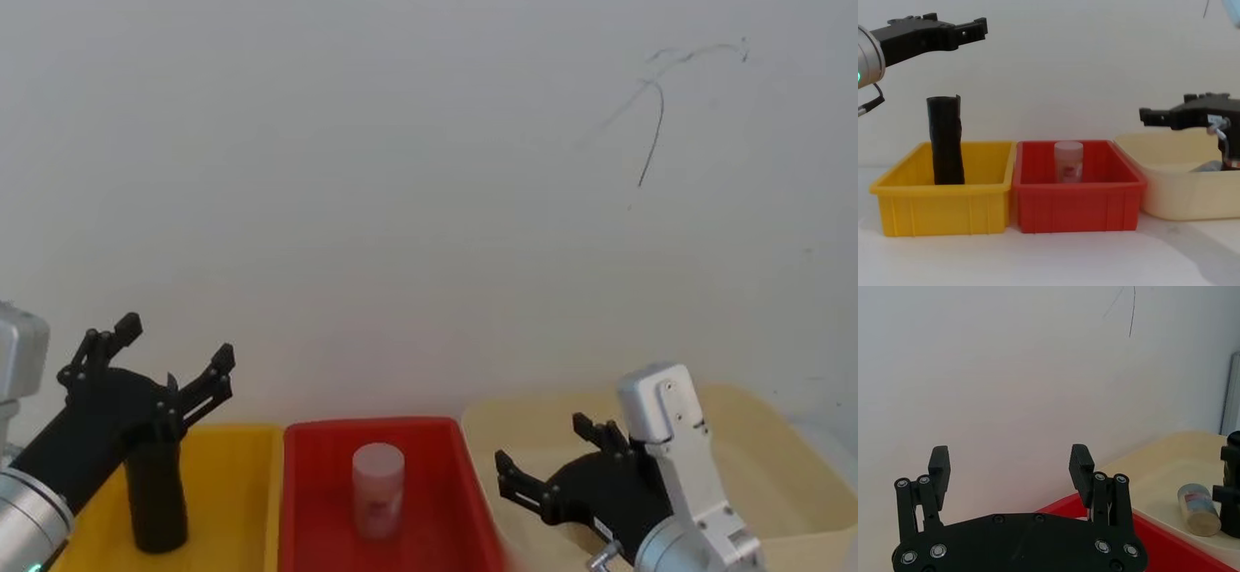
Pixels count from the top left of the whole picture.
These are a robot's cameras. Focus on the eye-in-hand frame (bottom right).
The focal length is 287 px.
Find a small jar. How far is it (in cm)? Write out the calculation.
Pixel: (1199, 509)
Edge pixels: (1189, 483), (1207, 536)
Apparent size = √((1207 − 1189)² + (536 − 483)²) = 56 px
Physical size ≈ 9.4 cm
Distance from the camera = focal length × physical size ÷ apparent size = 287 × 9.4 ÷ 56 = 48.2 cm
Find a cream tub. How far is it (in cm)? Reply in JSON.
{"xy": [1159, 470], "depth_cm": 65.0}
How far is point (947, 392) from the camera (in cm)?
37.9
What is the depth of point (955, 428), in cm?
39.4
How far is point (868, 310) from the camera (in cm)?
31.1
